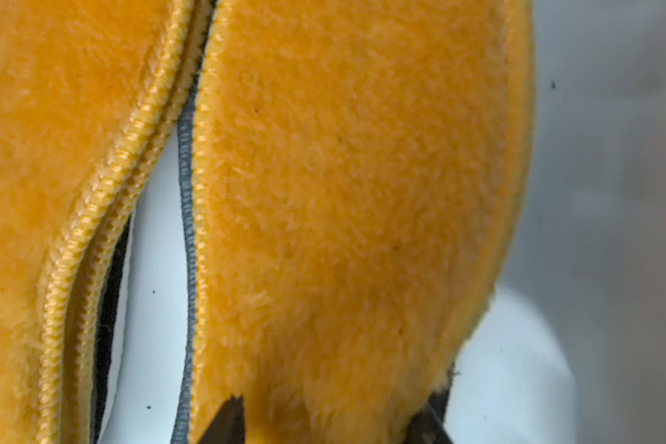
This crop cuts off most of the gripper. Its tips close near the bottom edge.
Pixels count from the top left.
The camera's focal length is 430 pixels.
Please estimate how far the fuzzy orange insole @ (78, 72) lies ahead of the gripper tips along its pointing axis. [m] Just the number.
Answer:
0.055
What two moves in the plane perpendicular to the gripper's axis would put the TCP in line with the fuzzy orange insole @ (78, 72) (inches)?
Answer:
left by 2.7; up by 2.3
